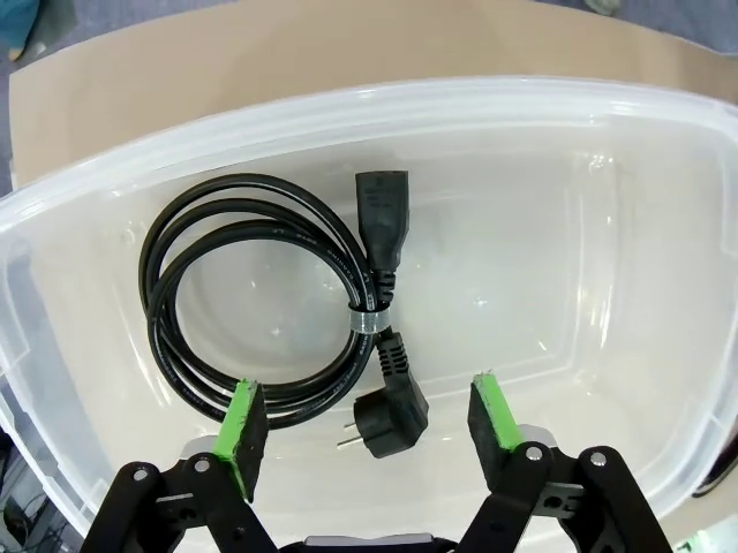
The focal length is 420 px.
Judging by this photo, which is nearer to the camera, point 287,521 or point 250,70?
point 250,70

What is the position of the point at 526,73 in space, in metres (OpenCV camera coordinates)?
(0.084, -0.111, 0.189)

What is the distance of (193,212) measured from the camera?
184 millimetres

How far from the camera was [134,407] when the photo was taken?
21.4 centimetres

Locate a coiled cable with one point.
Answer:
[381, 213]

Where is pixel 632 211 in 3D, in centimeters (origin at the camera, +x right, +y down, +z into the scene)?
(14.3, -4.0, 19.2)

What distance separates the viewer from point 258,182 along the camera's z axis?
0.587 feet

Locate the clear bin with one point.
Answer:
[601,229]

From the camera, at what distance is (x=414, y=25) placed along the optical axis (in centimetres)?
18.0

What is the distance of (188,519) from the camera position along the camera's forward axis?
0.295ft

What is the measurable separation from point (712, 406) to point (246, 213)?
250 mm

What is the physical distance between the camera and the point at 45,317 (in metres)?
0.154

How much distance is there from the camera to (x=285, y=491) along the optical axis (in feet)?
0.978

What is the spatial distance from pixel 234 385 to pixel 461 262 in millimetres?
140

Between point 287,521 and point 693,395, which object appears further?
point 287,521

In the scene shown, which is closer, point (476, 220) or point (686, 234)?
point (686, 234)

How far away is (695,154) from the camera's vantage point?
0.130m

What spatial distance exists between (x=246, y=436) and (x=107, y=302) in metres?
0.143

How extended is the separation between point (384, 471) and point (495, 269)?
6.82 inches
